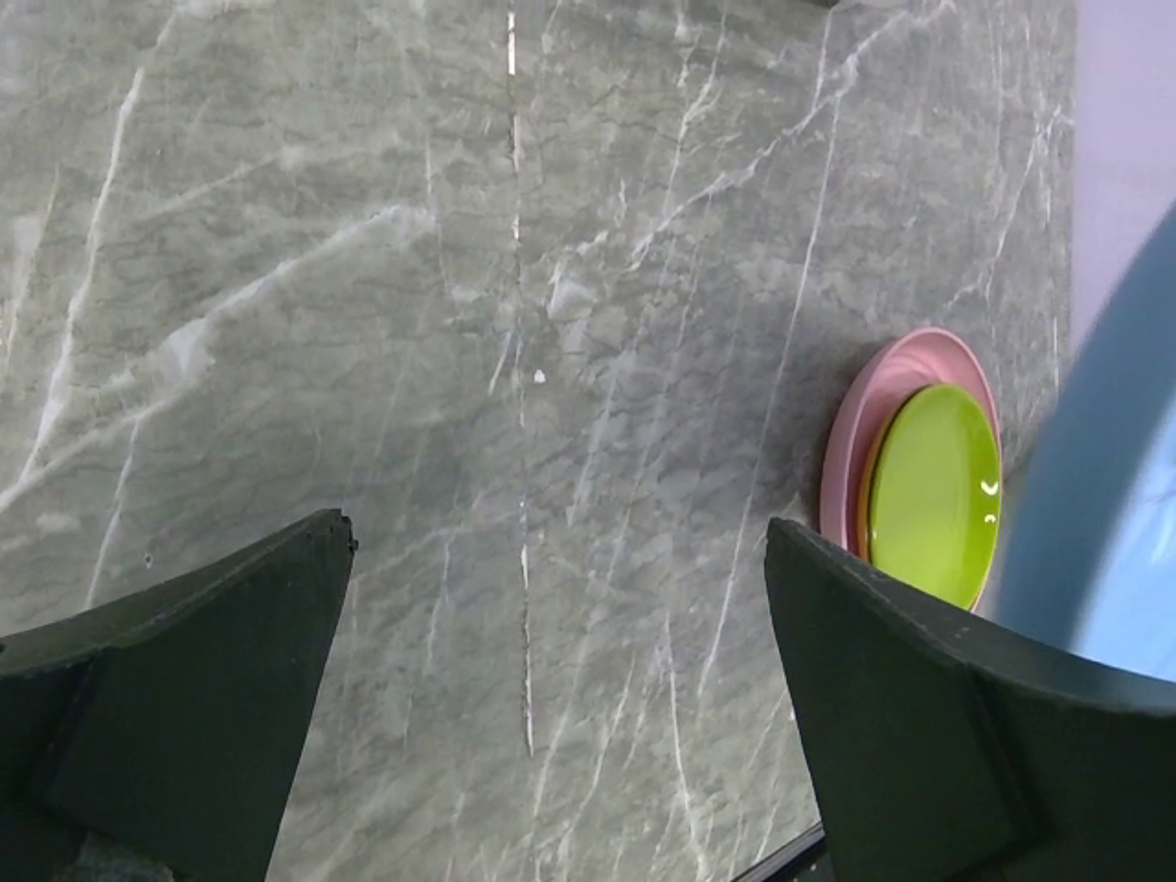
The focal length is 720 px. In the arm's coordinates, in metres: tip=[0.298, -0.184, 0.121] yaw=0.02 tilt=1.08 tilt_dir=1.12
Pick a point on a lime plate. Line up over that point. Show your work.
Lime plate: pixel (938, 473)
Spot straight below the gripper: (352, 504)
Error right in the picture ≈ 0.366 m
Error up in the picture ≈ 0.011 m
Picture right, in the arm's axes = (cos(yaw), sin(yaw)) = (cos(0.02), sin(0.02)) = (1.000, 0.020)
Picture up, in the arm's axes = (-sin(yaw), cos(yaw)) = (-0.020, 1.000)
Move = error right × picture right + error up × picture up = 0.366 × (1.000, 0.020) + 0.011 × (-0.020, 1.000) = (0.366, 0.018) m
Goal = tip + move = (0.298, -0.184) + (0.366, 0.018) = (0.664, -0.166) m
Length of the move = √(0.366² + 0.018²) = 0.366 m
Lined up before the move (within 0.02 m)? 0.366 ≥ 0.02, so no
